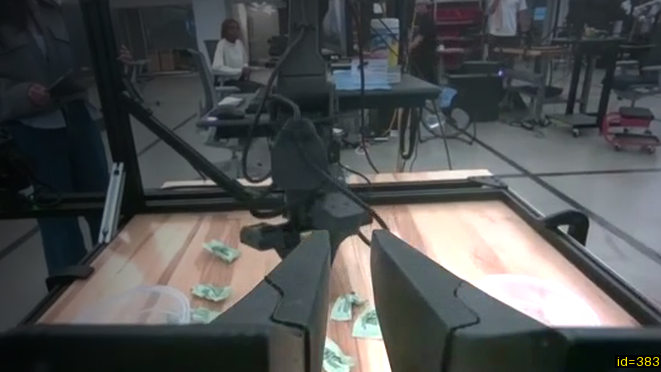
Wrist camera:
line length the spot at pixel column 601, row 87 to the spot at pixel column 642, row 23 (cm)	68
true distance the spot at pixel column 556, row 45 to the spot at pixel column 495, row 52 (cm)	63
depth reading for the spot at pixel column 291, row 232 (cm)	48
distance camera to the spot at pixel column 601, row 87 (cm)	440
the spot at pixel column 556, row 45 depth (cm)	419
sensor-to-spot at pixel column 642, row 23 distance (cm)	408
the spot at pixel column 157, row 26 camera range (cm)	383
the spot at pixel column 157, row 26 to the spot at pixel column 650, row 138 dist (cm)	496
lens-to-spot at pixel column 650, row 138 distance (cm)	397
